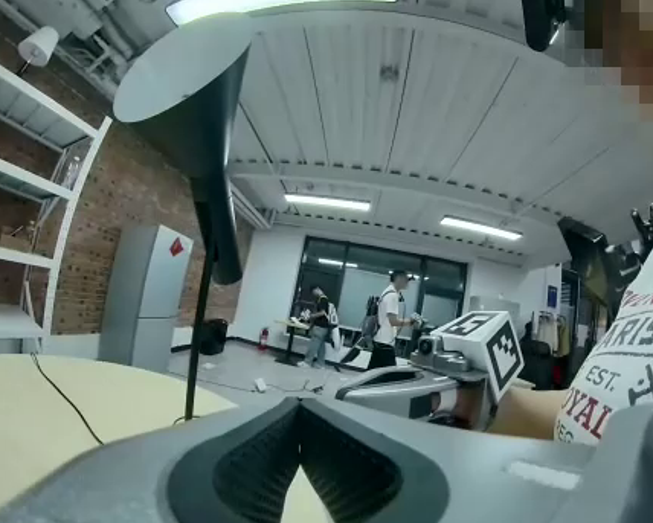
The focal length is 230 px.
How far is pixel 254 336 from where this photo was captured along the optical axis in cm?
432.7

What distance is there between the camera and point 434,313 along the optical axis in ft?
14.548

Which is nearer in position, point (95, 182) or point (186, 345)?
point (95, 182)

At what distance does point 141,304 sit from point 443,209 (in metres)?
3.933

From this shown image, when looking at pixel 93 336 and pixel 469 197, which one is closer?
pixel 93 336

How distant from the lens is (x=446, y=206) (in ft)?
10.725

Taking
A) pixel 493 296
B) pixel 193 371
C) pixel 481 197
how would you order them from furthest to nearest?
pixel 493 296 > pixel 481 197 > pixel 193 371

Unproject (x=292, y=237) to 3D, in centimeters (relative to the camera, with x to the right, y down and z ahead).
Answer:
(-70.7, -51.8, 477.4)

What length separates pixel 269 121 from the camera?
2.222m

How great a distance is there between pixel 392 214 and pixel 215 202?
3978 millimetres

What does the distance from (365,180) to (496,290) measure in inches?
139.49

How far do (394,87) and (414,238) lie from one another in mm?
3277

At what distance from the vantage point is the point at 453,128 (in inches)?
73.74

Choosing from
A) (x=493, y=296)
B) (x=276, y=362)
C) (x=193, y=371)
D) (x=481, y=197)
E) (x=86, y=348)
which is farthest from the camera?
(x=493, y=296)

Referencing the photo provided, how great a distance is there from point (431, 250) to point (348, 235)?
1.666 m

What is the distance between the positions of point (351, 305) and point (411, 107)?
11.789 feet

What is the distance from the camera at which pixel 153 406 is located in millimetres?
433

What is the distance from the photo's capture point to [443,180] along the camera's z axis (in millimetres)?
2666

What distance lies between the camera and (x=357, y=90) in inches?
67.52

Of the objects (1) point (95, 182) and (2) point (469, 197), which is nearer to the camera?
(1) point (95, 182)

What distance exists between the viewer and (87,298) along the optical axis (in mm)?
1397

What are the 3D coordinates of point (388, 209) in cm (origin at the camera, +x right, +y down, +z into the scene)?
(102.1, -86.0, 380.3)

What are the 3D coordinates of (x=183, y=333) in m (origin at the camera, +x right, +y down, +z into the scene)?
(-2.116, 1.047, 2.912)
